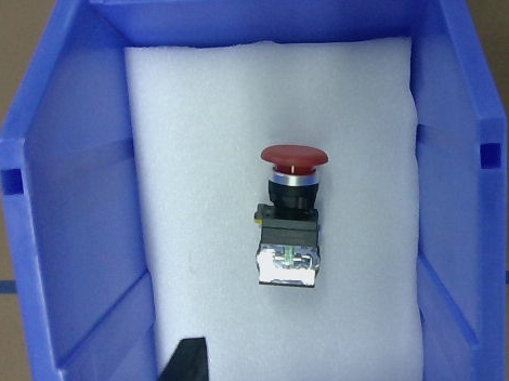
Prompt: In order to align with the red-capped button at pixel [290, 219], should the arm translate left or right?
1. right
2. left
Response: 2

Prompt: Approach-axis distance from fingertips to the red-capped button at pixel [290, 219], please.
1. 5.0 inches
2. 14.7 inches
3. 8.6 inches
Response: 1

